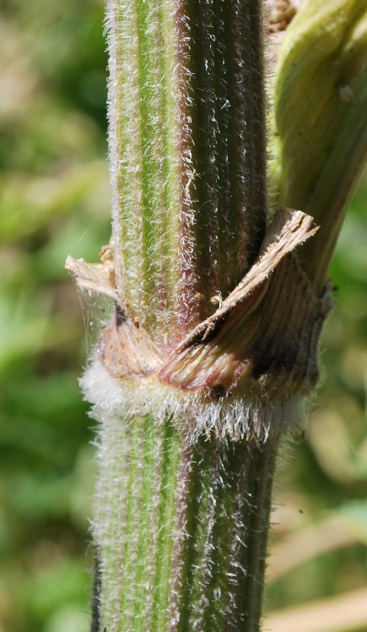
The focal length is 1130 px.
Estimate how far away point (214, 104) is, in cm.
15.3
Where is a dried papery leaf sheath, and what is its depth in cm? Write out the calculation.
Location: (231, 335)
Opposite edges: (111, 375), (329, 297)
Apparent size = √((329 - 111)² + (375 - 297)²) = 232 px
True size ≈ 3.3 cm
Depth = focal length · true size / apparent size = 1130 · 3.3 / 232 = 16.1 cm
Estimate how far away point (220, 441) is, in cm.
16.2
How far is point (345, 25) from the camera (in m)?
0.172
